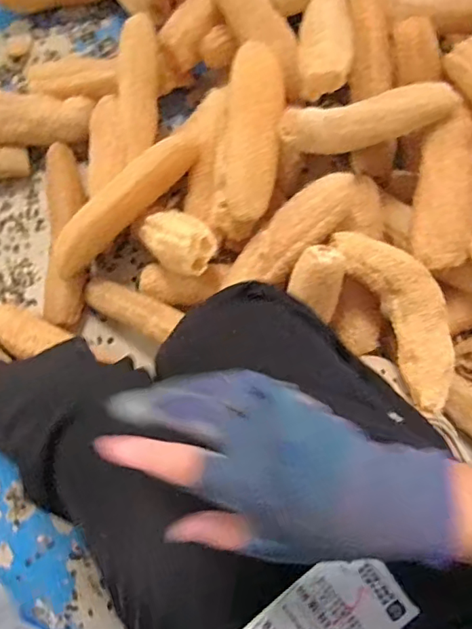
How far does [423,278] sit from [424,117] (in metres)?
0.20

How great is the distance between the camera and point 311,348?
434 mm

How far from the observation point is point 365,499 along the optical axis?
0.27 meters

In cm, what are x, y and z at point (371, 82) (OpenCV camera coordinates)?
(18.5, -31.7, 72.9)

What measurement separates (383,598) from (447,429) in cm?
35.5

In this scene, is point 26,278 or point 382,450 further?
point 26,278

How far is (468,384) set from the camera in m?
0.72

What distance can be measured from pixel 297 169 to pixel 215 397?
2.022 feet

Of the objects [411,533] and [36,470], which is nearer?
[411,533]

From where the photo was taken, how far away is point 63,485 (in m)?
0.39

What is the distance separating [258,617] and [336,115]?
570mm

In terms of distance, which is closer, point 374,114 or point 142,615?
point 142,615

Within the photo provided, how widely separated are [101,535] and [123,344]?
1.414 feet

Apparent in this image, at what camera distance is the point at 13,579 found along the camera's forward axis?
0.73m

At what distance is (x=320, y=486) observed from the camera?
0.26m

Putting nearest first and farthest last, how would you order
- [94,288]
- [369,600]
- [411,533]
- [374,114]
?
[411,533], [369,600], [374,114], [94,288]

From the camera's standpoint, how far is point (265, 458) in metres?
0.26

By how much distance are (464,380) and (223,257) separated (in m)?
0.38

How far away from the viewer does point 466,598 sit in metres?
0.38

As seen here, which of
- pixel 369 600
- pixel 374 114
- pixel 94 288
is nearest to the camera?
pixel 369 600

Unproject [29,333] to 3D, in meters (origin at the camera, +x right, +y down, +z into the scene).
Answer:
(-0.291, 0.027, 0.738)

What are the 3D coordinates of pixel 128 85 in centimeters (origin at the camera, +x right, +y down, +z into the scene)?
(-15.9, -33.7, 78.4)

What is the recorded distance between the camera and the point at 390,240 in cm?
77.6
